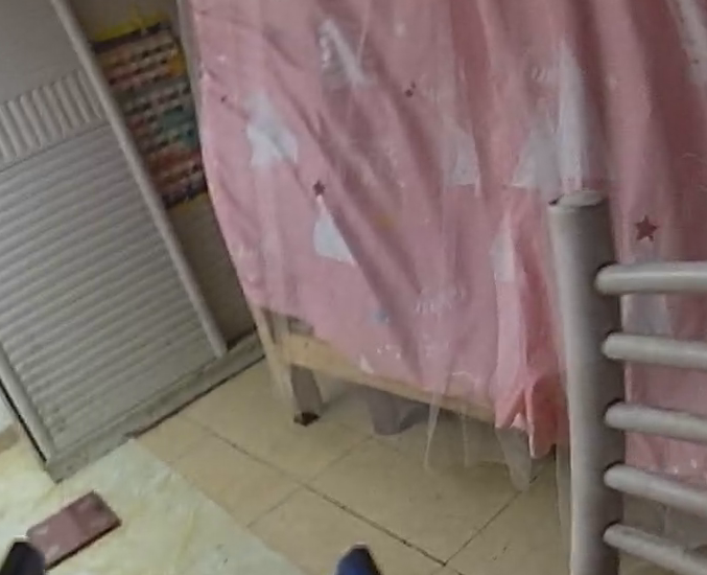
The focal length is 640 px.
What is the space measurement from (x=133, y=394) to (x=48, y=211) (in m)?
0.71

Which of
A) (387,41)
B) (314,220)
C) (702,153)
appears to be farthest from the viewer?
(314,220)

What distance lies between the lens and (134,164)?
2.09 m

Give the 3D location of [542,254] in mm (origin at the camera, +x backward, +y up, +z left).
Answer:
(-1015, 61, -308)

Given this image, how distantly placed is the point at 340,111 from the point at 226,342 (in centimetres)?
129.8

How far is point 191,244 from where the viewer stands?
7.517 feet

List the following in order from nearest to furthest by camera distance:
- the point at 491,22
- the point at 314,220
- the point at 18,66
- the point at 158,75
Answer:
the point at 491,22
the point at 314,220
the point at 18,66
the point at 158,75

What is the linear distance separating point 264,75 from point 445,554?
111.1cm

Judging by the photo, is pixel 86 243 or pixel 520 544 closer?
pixel 520 544

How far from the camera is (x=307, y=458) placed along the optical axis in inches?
67.40

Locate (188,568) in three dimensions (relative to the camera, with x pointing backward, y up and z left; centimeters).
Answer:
(-139.1, -66.6, 37.8)

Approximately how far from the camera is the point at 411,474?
4.974 feet

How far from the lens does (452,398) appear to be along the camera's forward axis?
1.29m

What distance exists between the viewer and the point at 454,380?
127.6cm

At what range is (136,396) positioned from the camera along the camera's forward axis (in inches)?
84.89

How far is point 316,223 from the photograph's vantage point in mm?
1435

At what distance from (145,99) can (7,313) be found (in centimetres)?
90.1

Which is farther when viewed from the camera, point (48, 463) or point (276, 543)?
point (48, 463)

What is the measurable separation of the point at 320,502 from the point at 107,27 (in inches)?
68.62

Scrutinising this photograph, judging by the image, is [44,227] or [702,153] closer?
[702,153]

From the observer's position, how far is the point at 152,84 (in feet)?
7.15

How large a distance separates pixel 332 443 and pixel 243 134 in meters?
0.86

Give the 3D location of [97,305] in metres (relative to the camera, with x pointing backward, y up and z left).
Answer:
(-2.044, -0.048, 0.853)
